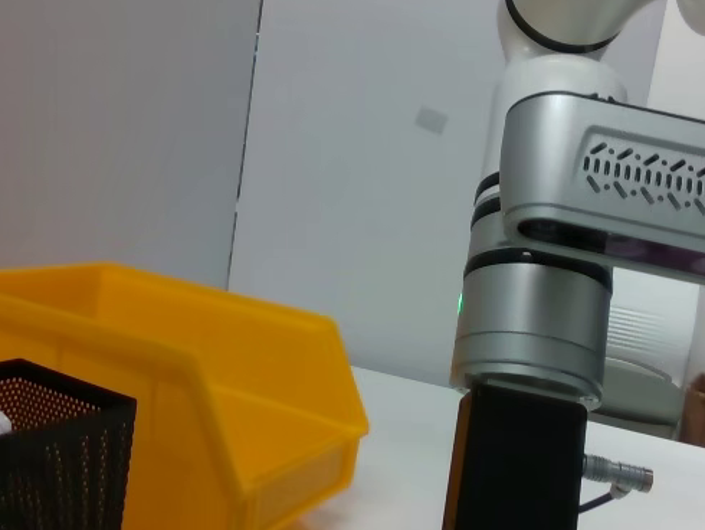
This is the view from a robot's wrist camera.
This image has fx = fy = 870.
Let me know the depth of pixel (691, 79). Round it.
I'd estimate 247 centimeters.
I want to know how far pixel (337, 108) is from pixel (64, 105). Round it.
That's roughly 34 centimeters.
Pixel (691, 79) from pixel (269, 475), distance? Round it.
Best guess: 234 centimeters.
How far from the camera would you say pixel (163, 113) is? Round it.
Maybe 80 centimeters.
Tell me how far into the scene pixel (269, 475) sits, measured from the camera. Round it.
43 centimeters.
